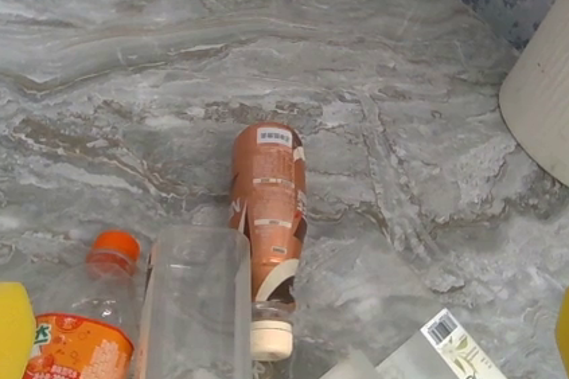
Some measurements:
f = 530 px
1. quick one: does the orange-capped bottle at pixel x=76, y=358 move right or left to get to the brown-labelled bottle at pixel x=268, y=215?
Right
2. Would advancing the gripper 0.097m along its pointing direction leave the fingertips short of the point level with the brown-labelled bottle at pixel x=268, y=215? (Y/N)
Y
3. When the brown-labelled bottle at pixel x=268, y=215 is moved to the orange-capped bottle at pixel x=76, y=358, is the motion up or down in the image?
Down
